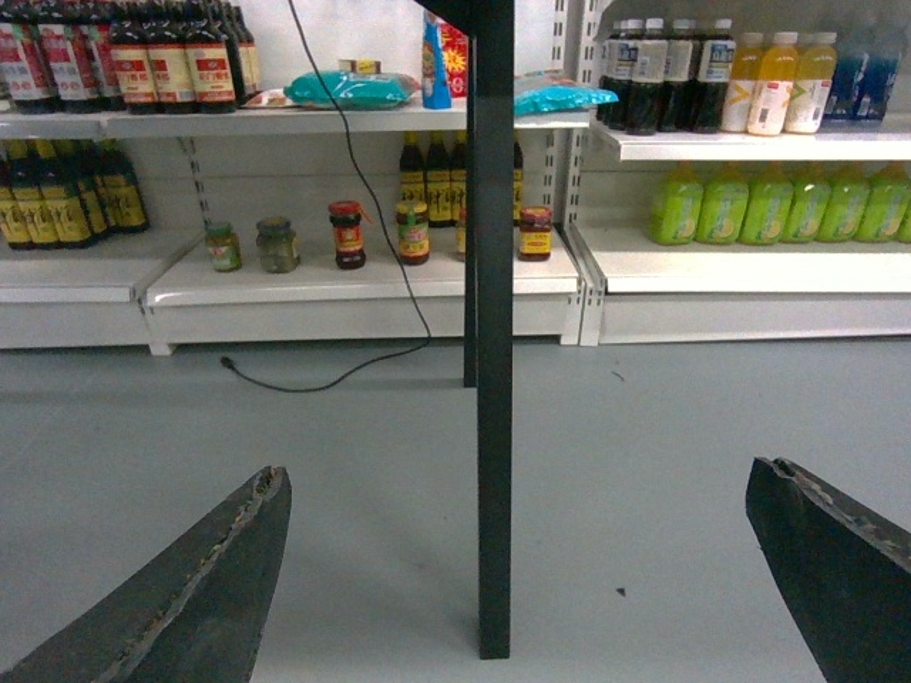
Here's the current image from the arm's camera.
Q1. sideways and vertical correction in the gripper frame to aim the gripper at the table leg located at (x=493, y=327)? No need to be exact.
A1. 0.01 m to the right, 0.18 m down

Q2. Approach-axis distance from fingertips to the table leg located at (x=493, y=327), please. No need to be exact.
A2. 0.41 m

